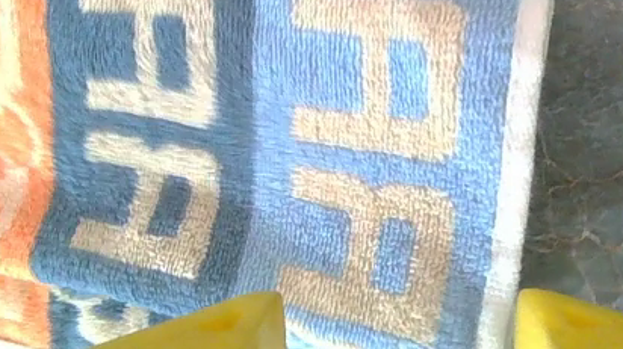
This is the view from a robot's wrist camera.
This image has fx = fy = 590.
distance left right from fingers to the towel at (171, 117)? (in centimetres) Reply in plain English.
In the left-right direction, the towel at (171, 117) is displaced from the claw by 5.7 centimetres left.
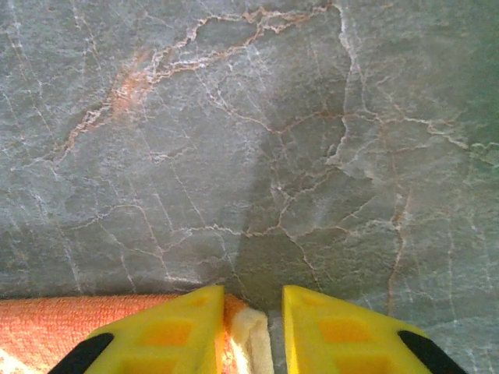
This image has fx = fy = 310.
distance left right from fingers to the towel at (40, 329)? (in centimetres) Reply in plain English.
In the left-right direction, the towel at (40, 329) is displaced from the claw by 7.1 centimetres left.
